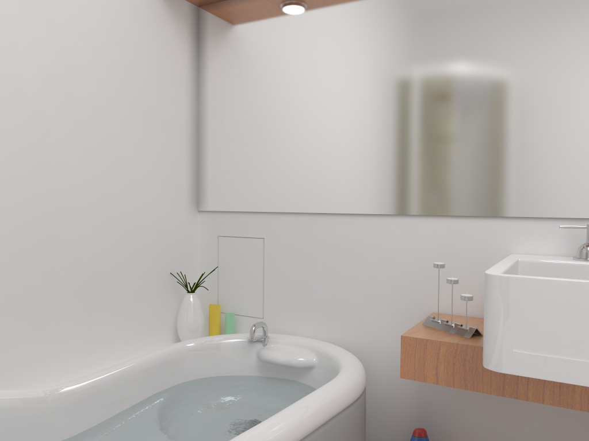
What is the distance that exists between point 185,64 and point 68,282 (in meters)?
1.02

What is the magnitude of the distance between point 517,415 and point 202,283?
1.23 meters

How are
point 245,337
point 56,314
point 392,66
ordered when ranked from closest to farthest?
point 56,314, point 392,66, point 245,337

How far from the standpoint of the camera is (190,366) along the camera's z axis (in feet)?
6.04

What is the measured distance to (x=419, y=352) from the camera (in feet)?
4.64

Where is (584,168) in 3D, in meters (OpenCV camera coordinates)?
(0.86, -0.15, 1.51)

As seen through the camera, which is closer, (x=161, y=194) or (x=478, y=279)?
(x=478, y=279)

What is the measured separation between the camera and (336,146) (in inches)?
75.0

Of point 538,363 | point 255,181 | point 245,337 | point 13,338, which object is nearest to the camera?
point 538,363

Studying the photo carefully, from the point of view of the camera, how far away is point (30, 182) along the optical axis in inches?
61.4

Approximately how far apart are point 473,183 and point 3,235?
1456 mm

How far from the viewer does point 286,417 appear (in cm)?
122

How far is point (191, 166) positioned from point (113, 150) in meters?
0.43

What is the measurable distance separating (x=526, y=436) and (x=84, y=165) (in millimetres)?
1691

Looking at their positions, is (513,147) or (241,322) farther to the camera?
(241,322)

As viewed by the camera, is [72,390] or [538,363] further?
[72,390]

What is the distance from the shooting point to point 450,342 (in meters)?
1.37

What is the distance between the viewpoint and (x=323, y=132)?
1930 mm

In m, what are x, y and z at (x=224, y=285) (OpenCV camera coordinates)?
(-0.30, 0.28, 2.19)

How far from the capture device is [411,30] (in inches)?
69.1

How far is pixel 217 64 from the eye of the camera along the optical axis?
2168 millimetres

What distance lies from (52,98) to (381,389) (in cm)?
149

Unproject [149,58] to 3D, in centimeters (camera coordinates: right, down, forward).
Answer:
(-56, -63, 197)
